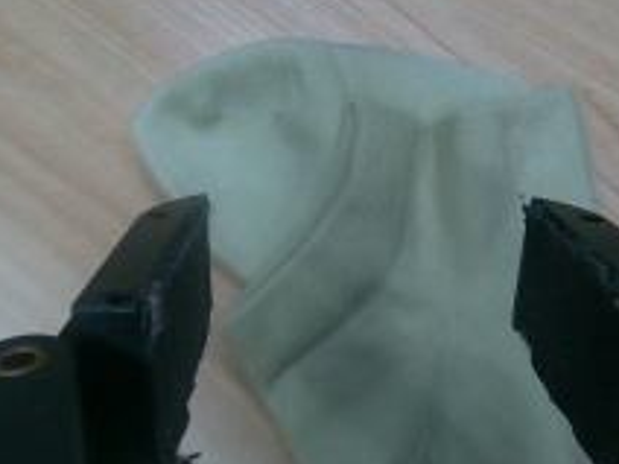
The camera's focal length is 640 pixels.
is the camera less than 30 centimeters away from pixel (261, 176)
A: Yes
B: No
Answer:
A
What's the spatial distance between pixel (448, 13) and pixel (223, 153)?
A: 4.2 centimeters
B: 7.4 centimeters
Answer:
B
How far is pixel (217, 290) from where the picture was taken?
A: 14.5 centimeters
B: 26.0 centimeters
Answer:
A
